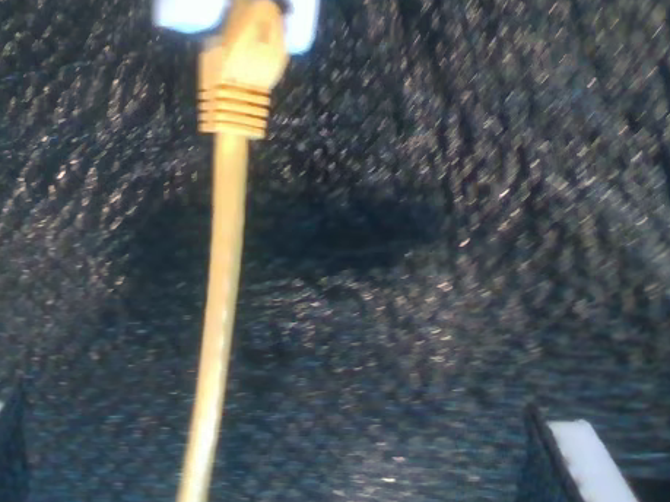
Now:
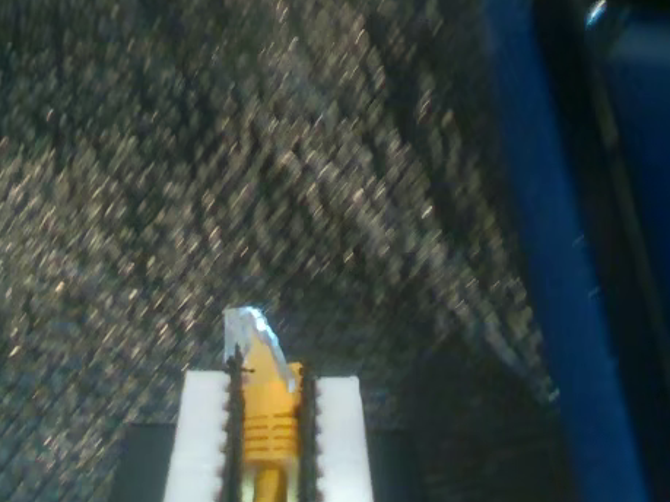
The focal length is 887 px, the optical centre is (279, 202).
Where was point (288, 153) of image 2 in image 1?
[560, 179]
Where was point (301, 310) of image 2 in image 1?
[565, 358]
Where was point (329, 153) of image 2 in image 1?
[611, 178]
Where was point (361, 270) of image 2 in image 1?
[642, 314]
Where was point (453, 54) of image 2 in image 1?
out of view
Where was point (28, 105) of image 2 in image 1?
[279, 139]
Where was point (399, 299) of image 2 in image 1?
out of view
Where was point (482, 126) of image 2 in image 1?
out of view
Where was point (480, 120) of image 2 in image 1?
out of view
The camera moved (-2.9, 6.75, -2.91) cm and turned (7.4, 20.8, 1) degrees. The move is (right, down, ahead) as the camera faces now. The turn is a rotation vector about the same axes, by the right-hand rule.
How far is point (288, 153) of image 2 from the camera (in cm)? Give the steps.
Same point in image 1: (560, 179)
Lens distortion: small
With the camera's turn undone = (560, 179) rotated by (-7.4, -20.8, -1) degrees = (230, 292)
Parallax in y = 292 - 153 = 139 px
Pixels from centre = 292 - 202 = 90 px
Depth = (focal length * move down - pixels from centre * move ahead) / parallax = (887 * 6.75 - 90 * (-2.91)) / 139 = (5987.25 - (-261.9)) / 139 = 6249.15 / 139 = 45.0 cm
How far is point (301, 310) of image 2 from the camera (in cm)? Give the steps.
Same point in image 1: (565, 358)
Lens distortion: small
With the camera's turn undone = (565, 358) rotated by (-7.4, -20.8, -1) degrees = (240, 468)
Parallax in y = 468 - 310 = 158 px
Pixels from centre = 468 - 202 = 266 px
Depth = (focal length * move down - pixels from centre * move ahead) / parallax = (887 * 6.75 - 266 * (-2.91)) / 158 = (5987.25 - (-774.06)) / 158 = 6761.31 / 158 = 42.8 cm
